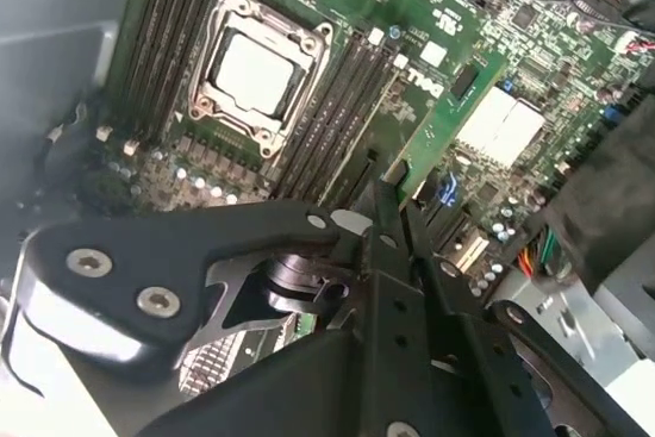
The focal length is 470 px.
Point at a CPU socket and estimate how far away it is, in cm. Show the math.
Position in the image: (260, 69)
Endpoints: (224, 123), (282, 15)
Span in pixels = √((282 - 224)² + (123 - 15)²) = 123 px
Real span ≈ 8.3 cm
Distance from the camera = focal length × real span / span in pixels = 470 × 8.3 / 123 = 31.7 cm
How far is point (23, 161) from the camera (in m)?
0.282
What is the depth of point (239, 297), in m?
0.109
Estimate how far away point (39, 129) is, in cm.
28.6
